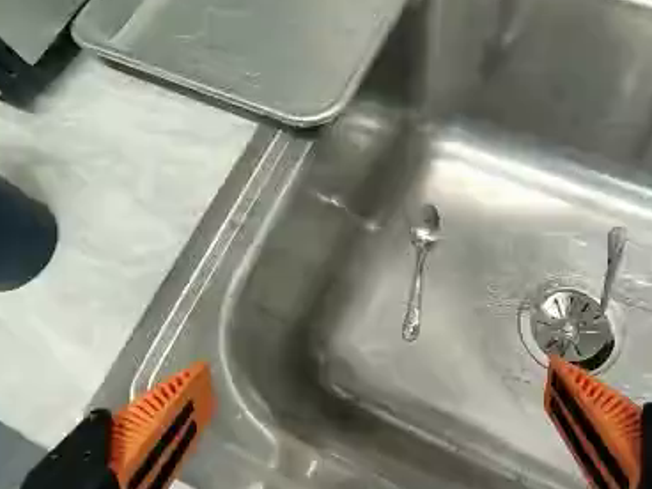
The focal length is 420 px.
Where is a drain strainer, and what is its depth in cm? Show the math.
Position in the image: (562, 325)
Edges: (520, 328), (612, 328)
Span in the image = 612 − 520 = 92 px
Physical span ≈ 10.1 cm
Distance = focal length × physical span ÷ span in the image = 420 × 10.1 ÷ 92 = 46.1 cm
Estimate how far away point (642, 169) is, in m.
0.45
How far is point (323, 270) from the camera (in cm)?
40.1
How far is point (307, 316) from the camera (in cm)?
40.1
